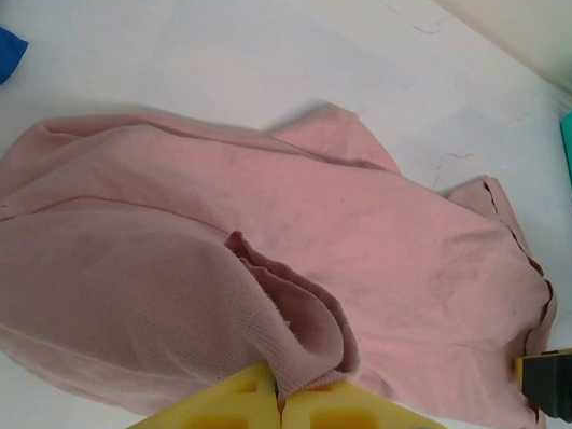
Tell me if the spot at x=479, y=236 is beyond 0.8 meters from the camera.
No.
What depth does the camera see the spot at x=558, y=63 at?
The camera is 68.6 centimeters from the spot at x=558, y=63.
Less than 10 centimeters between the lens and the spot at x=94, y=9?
No.
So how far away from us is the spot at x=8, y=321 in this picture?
The depth is 19.3 centimeters.
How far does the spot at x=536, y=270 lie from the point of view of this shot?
I'd say 47.9 centimeters.
